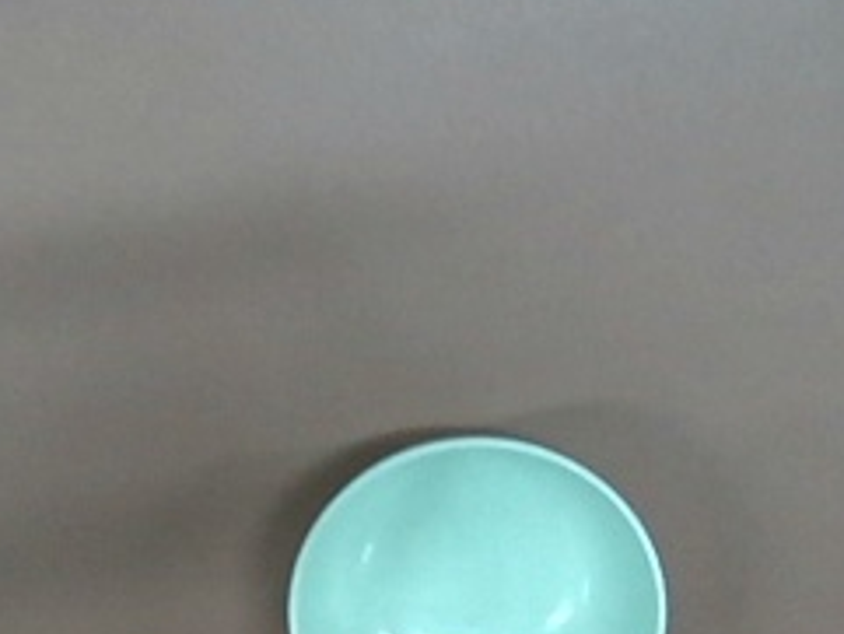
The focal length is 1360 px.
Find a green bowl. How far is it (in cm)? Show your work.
Pixel: (478, 607)
Endpoints: (288, 612), (663, 612)
Size in pixels = 663 - 288 = 375 px
True size ≈ 13.8 cm
Depth = focal length · true size / size in pixels = 1360 · 13.8 / 375 = 50.0 cm
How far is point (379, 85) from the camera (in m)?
0.487
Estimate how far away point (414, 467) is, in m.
0.513
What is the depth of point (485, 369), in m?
0.514
